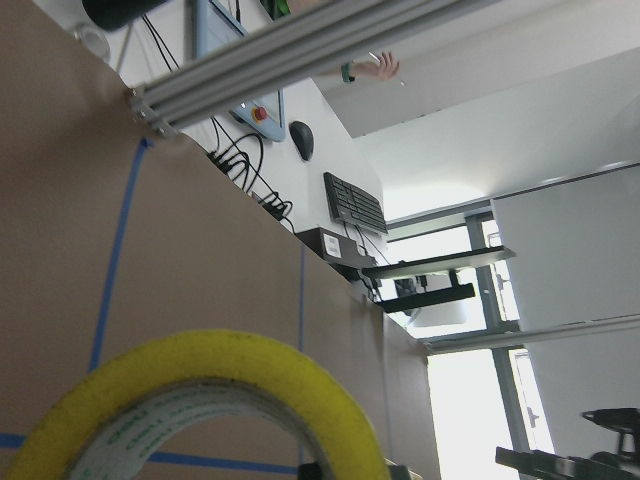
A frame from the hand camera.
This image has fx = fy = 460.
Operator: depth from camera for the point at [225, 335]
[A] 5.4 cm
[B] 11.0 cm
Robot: [B]
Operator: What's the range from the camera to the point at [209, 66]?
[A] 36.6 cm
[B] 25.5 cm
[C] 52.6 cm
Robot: [C]
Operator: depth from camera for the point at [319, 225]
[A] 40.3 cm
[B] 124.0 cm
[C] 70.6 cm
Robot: [B]
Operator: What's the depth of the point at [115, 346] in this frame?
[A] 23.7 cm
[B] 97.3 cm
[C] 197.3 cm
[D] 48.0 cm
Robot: [D]
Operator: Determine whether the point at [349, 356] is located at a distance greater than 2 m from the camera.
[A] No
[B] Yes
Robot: [A]
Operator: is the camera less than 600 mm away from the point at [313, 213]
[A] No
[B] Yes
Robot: [A]
